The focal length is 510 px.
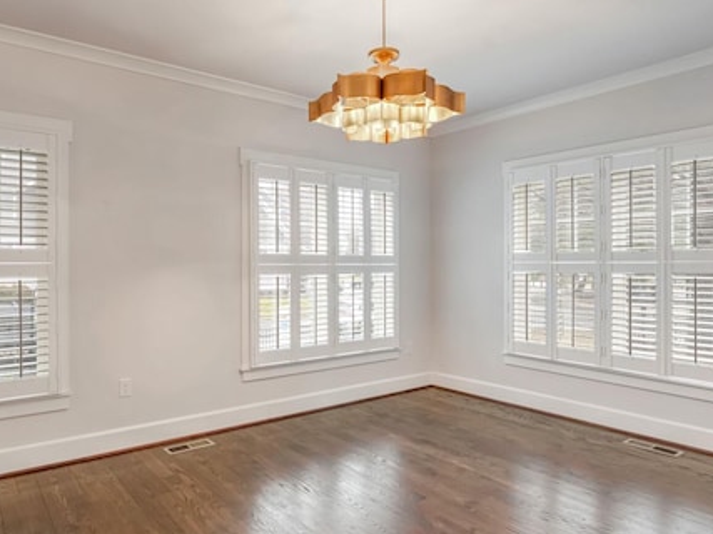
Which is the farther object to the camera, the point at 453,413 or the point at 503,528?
the point at 453,413

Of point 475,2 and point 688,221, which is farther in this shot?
point 688,221

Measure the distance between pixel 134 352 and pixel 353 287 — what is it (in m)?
2.07

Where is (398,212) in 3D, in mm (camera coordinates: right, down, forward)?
(402, -549, 5233)

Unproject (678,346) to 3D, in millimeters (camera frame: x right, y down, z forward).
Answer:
(2299, 575, 3909)

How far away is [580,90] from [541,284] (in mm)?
1641

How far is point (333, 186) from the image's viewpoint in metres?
4.61

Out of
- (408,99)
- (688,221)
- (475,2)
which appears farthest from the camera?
(688,221)

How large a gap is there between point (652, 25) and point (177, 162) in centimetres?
323

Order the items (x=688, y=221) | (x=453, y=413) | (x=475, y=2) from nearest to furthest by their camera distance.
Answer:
(x=475, y=2) < (x=688, y=221) < (x=453, y=413)

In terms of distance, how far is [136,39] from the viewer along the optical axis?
124 inches

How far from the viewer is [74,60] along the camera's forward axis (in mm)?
3227

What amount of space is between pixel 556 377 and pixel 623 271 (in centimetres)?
108

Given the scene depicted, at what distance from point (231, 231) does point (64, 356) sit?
1.51 m

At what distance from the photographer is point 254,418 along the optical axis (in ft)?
13.4

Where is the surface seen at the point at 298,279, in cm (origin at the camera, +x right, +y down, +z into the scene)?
(-52, 11, 434)

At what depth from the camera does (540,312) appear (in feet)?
15.4

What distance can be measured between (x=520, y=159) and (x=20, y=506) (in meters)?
4.60

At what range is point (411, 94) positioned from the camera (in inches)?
88.2

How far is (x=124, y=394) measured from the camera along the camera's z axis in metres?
3.41

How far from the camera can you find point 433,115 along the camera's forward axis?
8.49 ft

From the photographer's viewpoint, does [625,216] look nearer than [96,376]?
No

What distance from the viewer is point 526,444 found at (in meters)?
3.83
